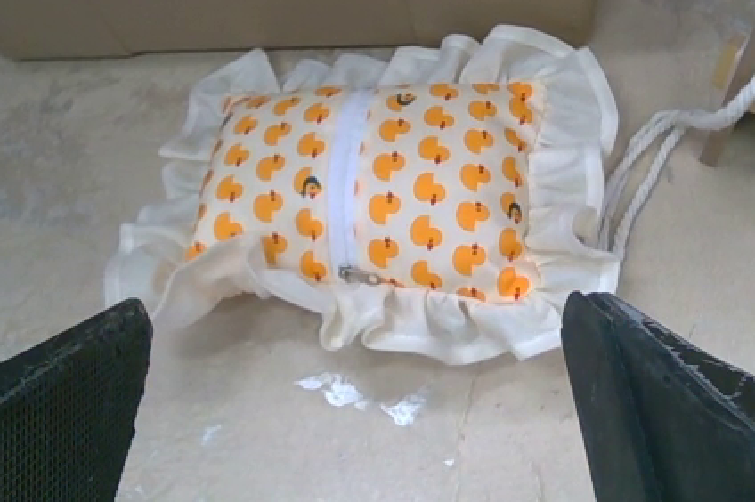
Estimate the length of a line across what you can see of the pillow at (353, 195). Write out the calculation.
Actual size: about 24.9 cm
Endpoints: (168, 198), (603, 193)
Size in the image = sqrt((603 - 168)^2 + (198 - 193)^2) = 435 px
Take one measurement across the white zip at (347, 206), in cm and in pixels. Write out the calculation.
Actual size: about 10.3 cm
Endpoints: (347, 280), (349, 91)
Size in the image = sqrt((349 - 347)^2 + (280 - 91)^2) = 189 px
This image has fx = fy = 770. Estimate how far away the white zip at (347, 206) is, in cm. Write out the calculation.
Depth = focal length * actual size / size in the image = 770 * 10.3 / 189 = 42.0 cm
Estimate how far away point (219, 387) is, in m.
0.417
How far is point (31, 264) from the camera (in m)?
0.472
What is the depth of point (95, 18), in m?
0.481
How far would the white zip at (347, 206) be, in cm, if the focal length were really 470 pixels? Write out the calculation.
Depth = focal length * actual size / size in the image = 470 * 10.3 / 189 = 25.6 cm
